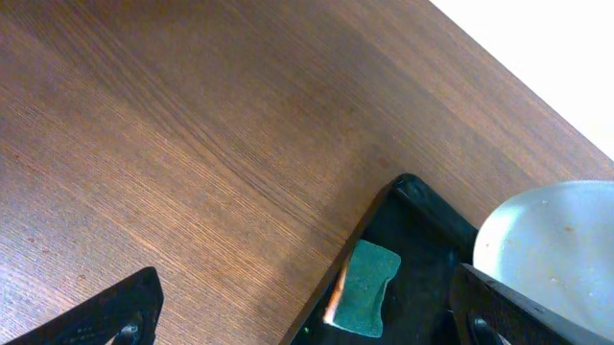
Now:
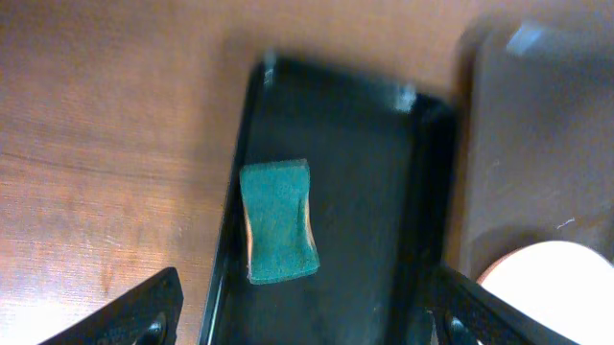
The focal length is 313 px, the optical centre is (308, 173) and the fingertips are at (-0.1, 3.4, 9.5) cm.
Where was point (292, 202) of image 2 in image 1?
[381, 279]
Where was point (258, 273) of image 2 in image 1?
[338, 321]
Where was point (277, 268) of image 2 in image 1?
[354, 323]
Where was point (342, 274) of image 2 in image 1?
out of view
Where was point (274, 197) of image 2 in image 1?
[371, 270]
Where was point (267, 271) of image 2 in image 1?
[345, 322]
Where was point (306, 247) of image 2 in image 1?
[377, 317]
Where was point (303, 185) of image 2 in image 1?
[392, 272]
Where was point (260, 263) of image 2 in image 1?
[344, 312]
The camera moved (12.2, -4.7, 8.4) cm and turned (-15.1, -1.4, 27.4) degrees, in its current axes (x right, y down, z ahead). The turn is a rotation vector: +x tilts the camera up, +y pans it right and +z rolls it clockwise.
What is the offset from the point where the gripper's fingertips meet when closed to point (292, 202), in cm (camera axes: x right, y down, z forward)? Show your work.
Match in image 1: (381, 279)
Lens distortion: small
Corrected for the turn = (381, 279) rotated by (15.1, 1.4, -27.4) degrees = (407, 151)
Parallax in x = 407 - 292 = 115 px
Pixels from centre = 407 - 308 = 99 px
Depth = (focal length × move right - pixels from centre × move ahead) / parallax = (313 × 12.2 - 99 × 8.4) / 115 = (3818.6 - 831.6) / 115 = 2987 / 115 = 26.0 cm
Right of the camera = (x - centre x) × depth / focal length = (292 - 308) × 26.0 / 313 = -1.3 cm
Down from the camera = (y - centre y) × depth / focal length = (202 - 173) × 26.0 / 313 = 2.4 cm
Offset = (right, down, depth) - fingertips = (-1.3, 2.4, 26.0) - (-0.1, 3.4, 9.5) = (-1.2, -1.0, 16.5) cm
Between the fingers? no
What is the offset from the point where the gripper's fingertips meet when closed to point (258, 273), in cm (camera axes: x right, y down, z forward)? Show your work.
Match in image 1: (338, 321)
Lens distortion: small
Corrected for the turn = (338, 321) rotated by (15.1, 1.4, -27.4) degrees = (385, 203)
Parallax in x = 385 - 258 = 127 px
Pixels from centre = 385 - 308 = 77 px
Depth = (focal length × move right - pixels from centre × move ahead) / parallax = (313 × 12.2 - 77 × 8.4) / 127 = (3818.6 - 646.8) / 127 = 3171.8 / 127 = 25.0 cm
Right of the camera = (x - centre x) × depth / focal length = (258 - 308) × 25.0 / 313 = -4.0 cm
Down from the camera = (y - centre y) × depth / focal length = (273 - 173) × 25.0 / 313 = 8.0 cm
Offset = (right, down, depth) - fingertips = (-4.0, 8.0, 25.0) - (-0.1, 3.4, 9.5) = (-3.9, 4.6, 15.5) cm
Between the fingers? no
